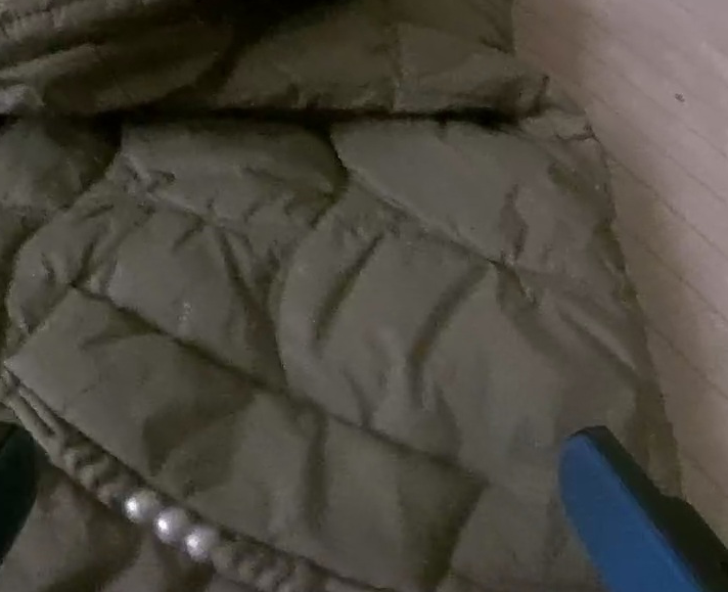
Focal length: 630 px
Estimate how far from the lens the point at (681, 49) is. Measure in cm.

36.9 centimetres

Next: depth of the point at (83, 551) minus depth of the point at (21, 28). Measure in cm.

-3.8 centimetres

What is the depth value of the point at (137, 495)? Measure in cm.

15.3 centimetres

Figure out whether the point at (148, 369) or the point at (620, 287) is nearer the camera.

the point at (148, 369)

